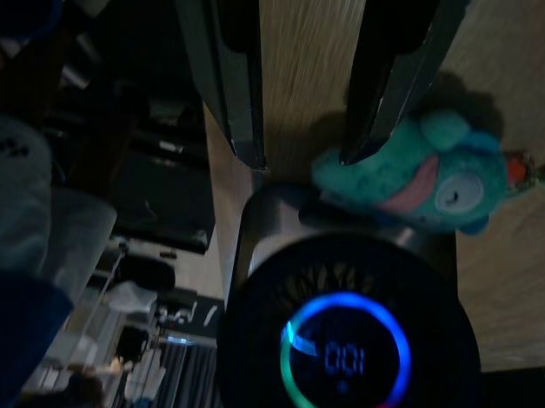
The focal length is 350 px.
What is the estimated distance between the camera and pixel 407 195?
0.187 meters

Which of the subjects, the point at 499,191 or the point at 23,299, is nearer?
the point at 499,191

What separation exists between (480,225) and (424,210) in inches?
1.61

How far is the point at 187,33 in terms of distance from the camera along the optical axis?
6.3 cm

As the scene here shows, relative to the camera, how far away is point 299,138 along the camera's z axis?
222mm

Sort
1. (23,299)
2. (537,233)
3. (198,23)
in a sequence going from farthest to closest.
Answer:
(23,299) → (537,233) → (198,23)

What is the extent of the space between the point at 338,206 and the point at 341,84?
7.0 cm

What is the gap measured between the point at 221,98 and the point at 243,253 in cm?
14.6

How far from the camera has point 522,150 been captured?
8.30 inches

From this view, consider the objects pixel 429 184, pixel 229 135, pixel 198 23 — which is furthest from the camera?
pixel 429 184

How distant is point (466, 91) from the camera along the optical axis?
0.587ft

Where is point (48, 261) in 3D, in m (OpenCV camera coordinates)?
(-0.461, 0.119, 0.701)

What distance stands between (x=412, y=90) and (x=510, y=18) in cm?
11.6

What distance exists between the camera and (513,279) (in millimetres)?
385

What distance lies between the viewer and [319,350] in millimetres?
177

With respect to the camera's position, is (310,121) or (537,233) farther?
(537,233)

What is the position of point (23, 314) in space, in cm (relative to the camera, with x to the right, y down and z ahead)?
(-46.1, 20.6, 63.1)

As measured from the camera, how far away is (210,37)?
6.3 centimetres

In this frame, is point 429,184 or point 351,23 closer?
point 351,23

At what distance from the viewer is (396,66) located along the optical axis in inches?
2.66

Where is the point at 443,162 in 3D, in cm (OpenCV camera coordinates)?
(8.9, -2.2, 17.9)

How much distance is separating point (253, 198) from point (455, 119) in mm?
131

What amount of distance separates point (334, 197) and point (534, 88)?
115 mm
